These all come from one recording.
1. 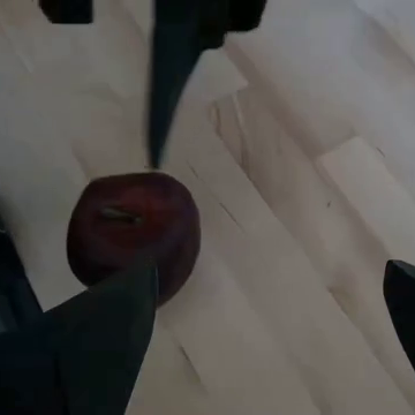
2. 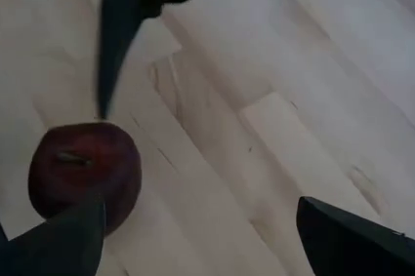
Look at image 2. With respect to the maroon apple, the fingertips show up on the right side of the frame.
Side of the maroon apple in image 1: left.
